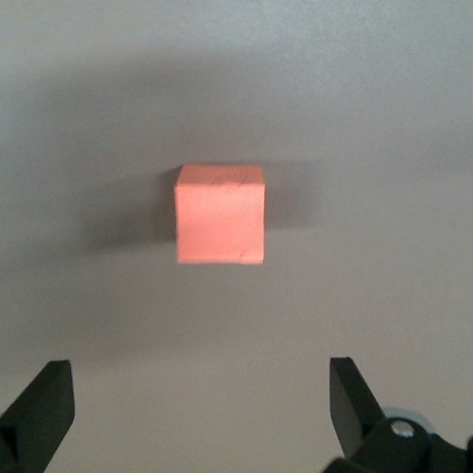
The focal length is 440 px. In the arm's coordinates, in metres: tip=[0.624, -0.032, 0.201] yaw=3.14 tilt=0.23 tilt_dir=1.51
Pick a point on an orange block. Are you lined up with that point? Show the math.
Orange block: pixel (219, 216)
Spot straight below the gripper: (215, 218)
Offset right in the image: about 0.003 m
Offset up in the image: about 0.001 m
Image right, in the arm's axes = (cos(yaw), sin(yaw)) = (cos(3.14), sin(3.14)) = (-1.000, 0.002)
Image up, in the arm's axes = (-sin(yaw), cos(yaw)) = (-0.002, -1.000)
Move = offset right * image right + offset up * image up = 0.003 * (-1.000, 0.002) + 0.001 * (-0.002, -1.000) = (-0.003, -0.001) m
New position = tip + move = (0.624, -0.032) + (-0.003, -0.001) = (0.621, -0.033) m
Length of the move = sqrt((-0.003)^2 + (-0.001)^2) = 0.003 m
Lined up (within 0.02 m)? 0.003 < 0.02, so yes
